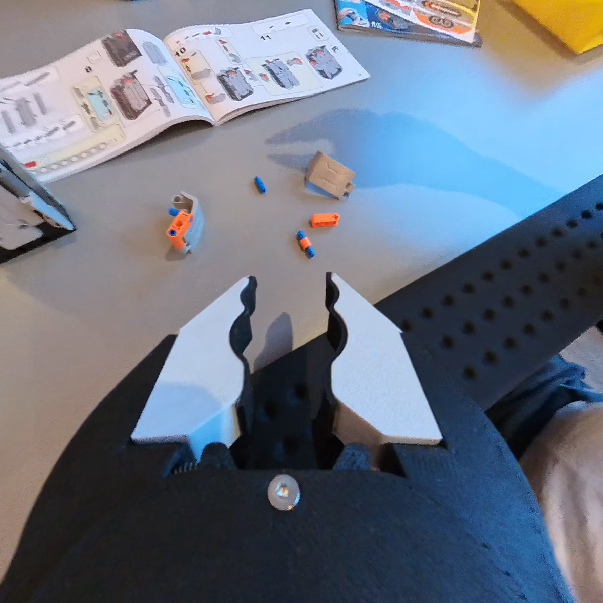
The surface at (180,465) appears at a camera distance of 6.1 cm.
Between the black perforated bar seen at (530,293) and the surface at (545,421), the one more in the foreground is the black perforated bar seen at (530,293).
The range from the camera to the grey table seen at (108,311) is 18.7 cm.
